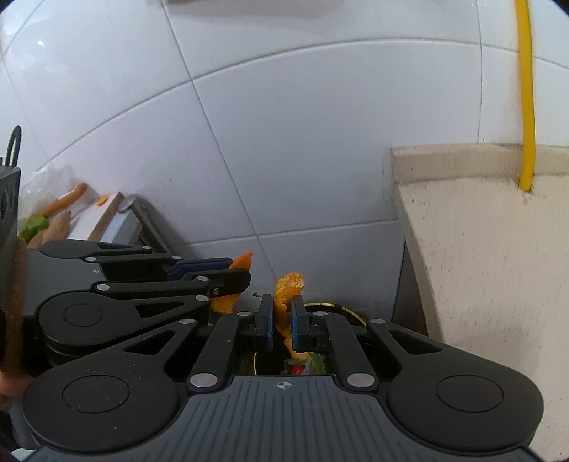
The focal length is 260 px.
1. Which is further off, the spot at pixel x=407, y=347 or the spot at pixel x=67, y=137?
spot at pixel x=67, y=137
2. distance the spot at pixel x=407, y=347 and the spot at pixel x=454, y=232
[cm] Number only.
19.8
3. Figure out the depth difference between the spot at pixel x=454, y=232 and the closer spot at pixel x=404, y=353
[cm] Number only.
15.8
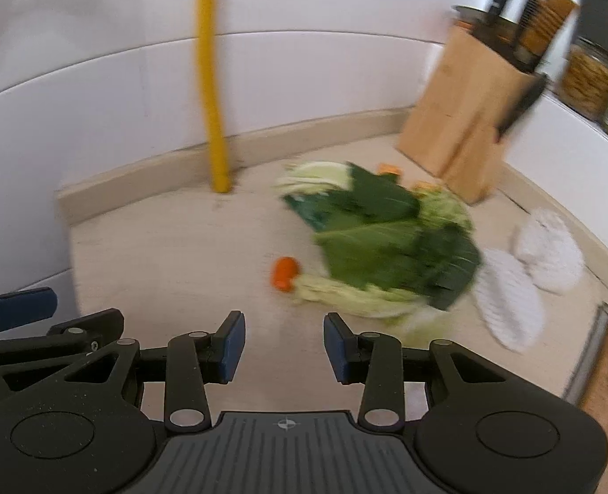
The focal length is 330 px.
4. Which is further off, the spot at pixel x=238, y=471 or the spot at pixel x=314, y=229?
spot at pixel x=314, y=229
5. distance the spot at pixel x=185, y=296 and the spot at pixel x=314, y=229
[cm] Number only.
13.3
